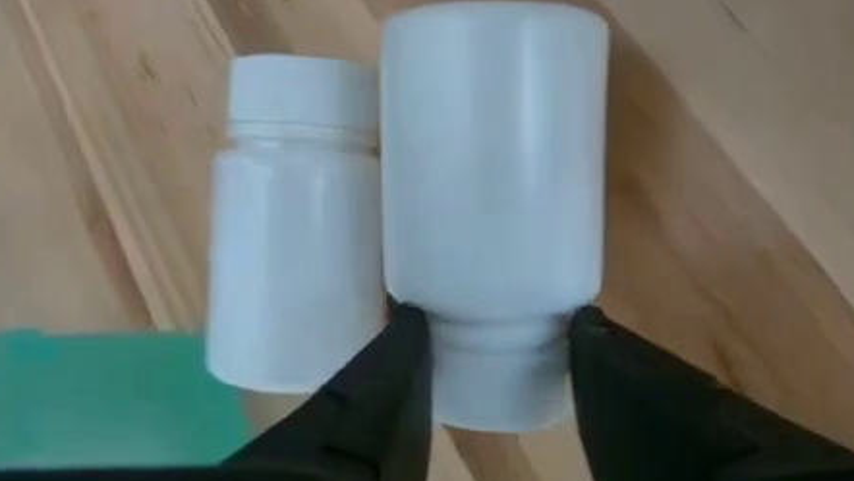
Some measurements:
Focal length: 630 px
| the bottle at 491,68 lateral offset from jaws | Left by 4 millimeters |
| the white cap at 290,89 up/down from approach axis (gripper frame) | Up by 38 millimeters |
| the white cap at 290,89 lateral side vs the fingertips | Left |
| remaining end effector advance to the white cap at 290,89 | 24 millimeters |
